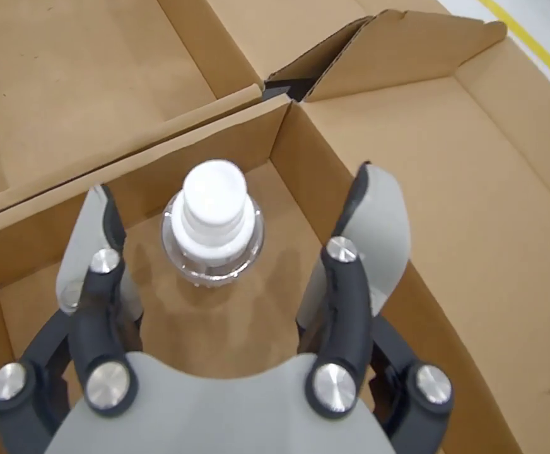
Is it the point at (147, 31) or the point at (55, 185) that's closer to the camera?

point at (55, 185)

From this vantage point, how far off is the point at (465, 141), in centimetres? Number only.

23.6

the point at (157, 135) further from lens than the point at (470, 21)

nope

